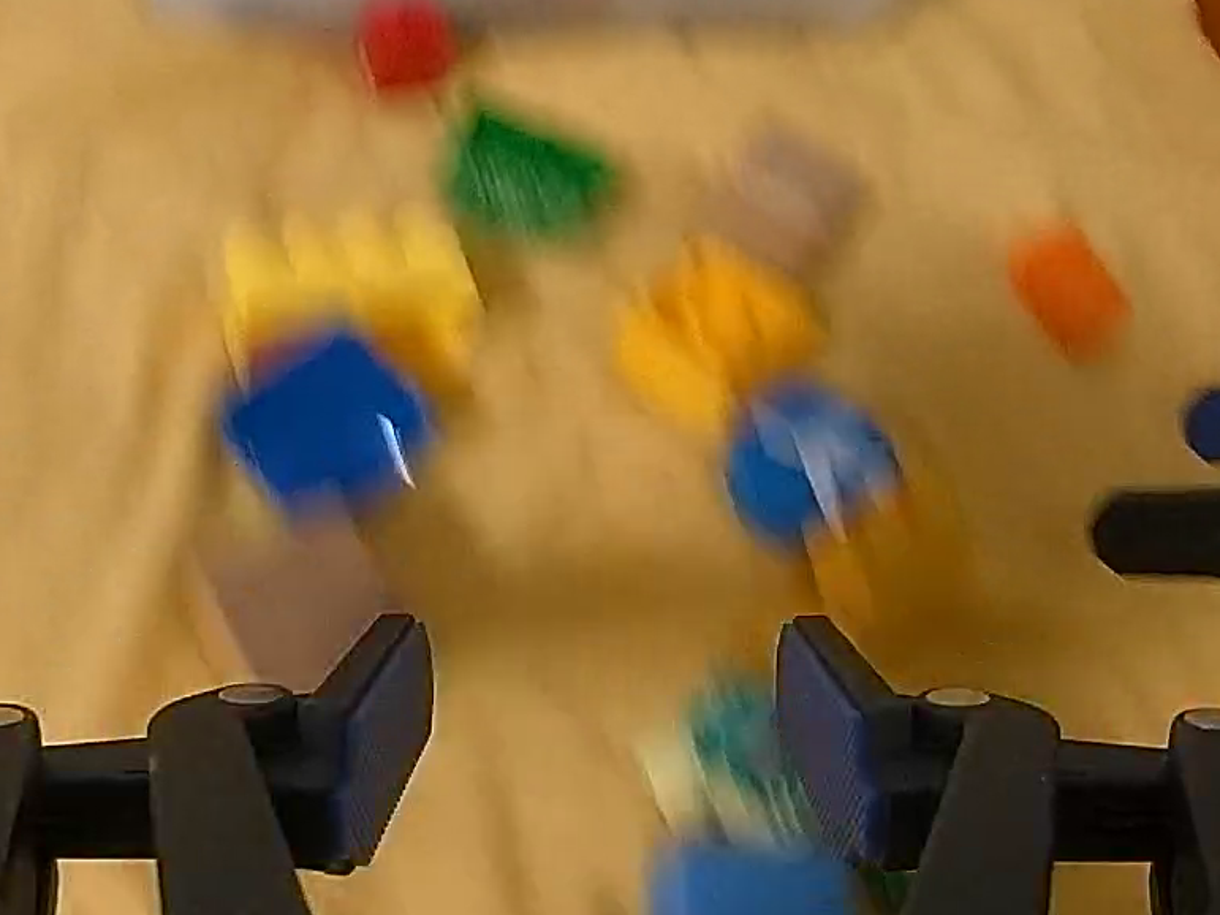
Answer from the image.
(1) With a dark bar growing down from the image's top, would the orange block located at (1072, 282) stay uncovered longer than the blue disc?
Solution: no
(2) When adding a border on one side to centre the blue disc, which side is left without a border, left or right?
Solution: left
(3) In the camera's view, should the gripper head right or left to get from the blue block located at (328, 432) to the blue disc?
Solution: right
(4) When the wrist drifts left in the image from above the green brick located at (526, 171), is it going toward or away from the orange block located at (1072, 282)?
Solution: away from
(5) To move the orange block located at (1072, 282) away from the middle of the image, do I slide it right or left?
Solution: right
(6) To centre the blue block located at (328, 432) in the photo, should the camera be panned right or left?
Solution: left
